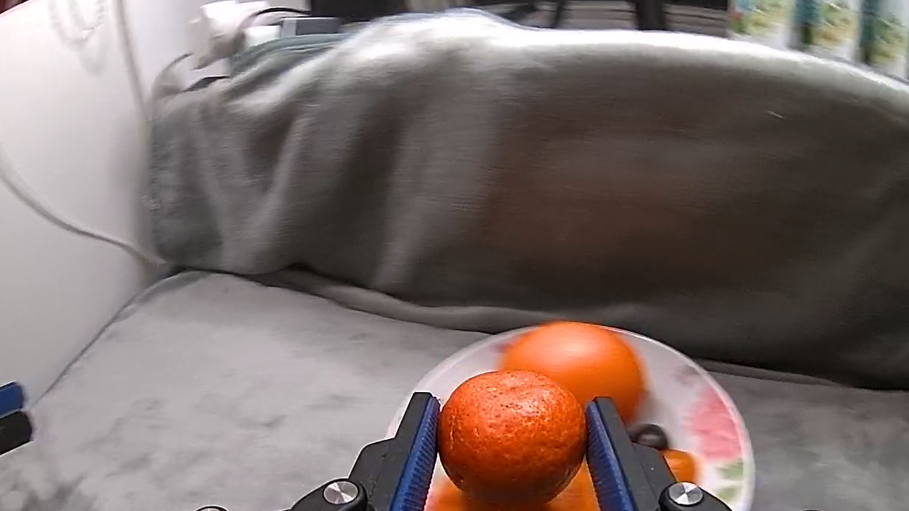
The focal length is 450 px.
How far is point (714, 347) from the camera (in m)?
0.274
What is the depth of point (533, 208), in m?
0.257
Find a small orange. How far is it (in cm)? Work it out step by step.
Location: (591, 360)
Edges: (524, 334), (644, 388)
Size in the image = sqrt((644 - 524)**2 + (388 - 334)**2) = 132 px
Physical size ~ 6.5 cm
Depth = focal length * physical size / size in the image = 450 * 6.5 / 132 = 22.2 cm
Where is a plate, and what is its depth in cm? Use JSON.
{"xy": [702, 423], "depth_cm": 21.4}
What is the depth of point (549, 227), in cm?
26.2
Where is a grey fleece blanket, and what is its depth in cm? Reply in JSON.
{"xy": [236, 393], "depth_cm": 28.7}
